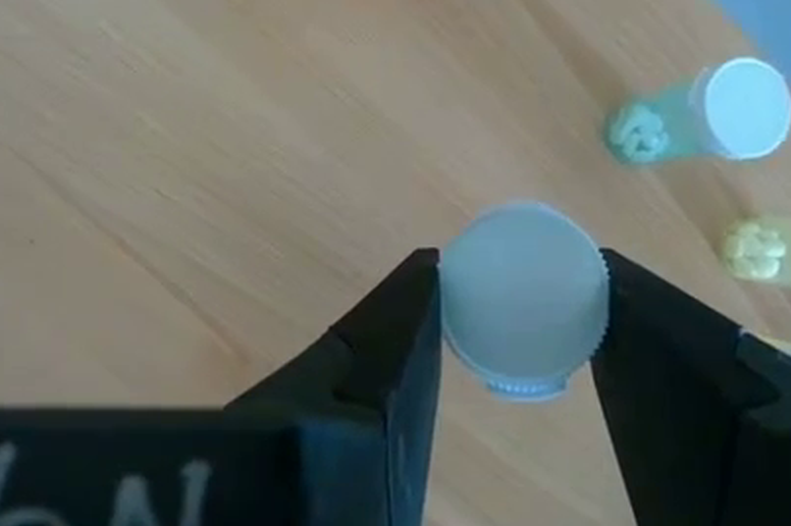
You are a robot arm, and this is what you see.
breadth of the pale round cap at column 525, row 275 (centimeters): 3
